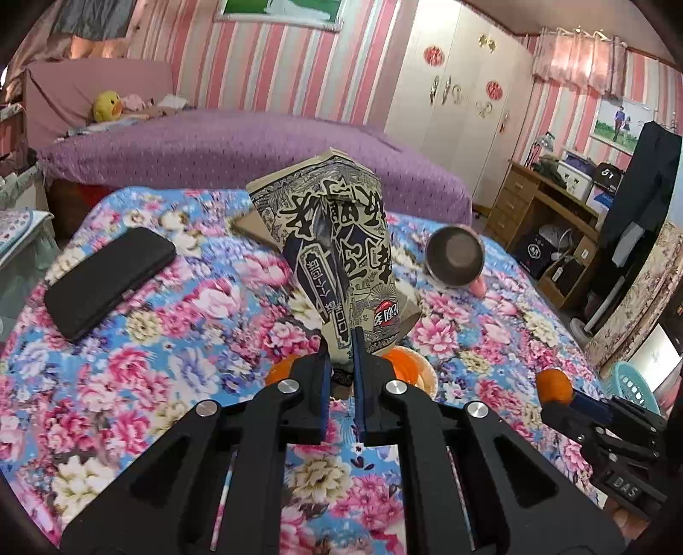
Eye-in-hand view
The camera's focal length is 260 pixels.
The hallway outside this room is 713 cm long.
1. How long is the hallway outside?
713 cm
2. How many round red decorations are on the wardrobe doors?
There are two round red decorations.
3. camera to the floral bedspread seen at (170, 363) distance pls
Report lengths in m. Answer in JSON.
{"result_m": 0.151}
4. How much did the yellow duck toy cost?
The photo doesn't show what the duck toy cost, so I can't tell.
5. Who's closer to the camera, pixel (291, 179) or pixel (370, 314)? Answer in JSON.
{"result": "pixel (291, 179)"}
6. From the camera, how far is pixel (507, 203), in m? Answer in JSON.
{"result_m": 1.928}
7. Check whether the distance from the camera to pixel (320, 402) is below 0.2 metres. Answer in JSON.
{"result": true}
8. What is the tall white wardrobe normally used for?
Storing clothes
